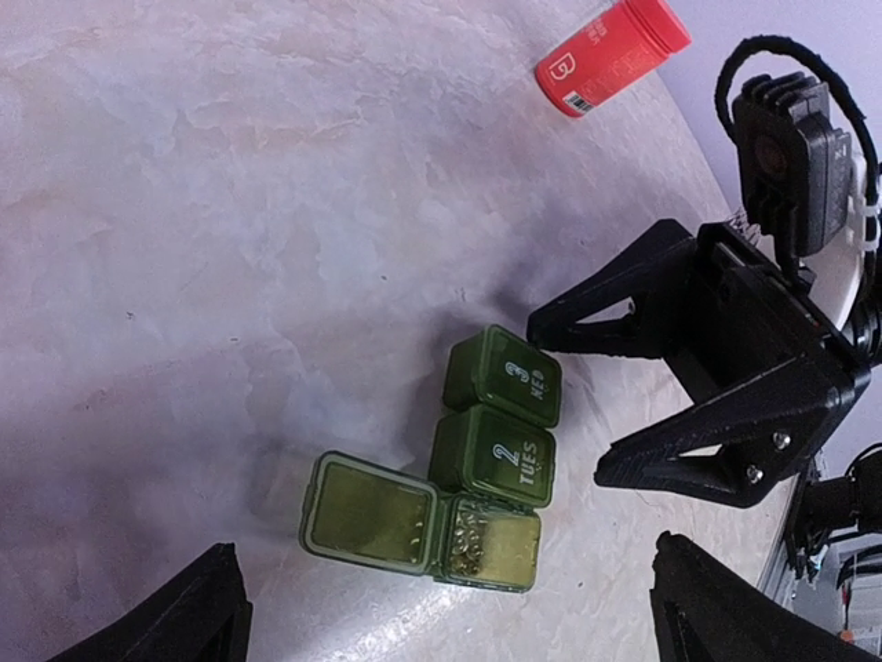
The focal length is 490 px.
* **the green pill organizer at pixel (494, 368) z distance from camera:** 16 centimeters
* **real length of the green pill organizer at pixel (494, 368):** 4 centimeters
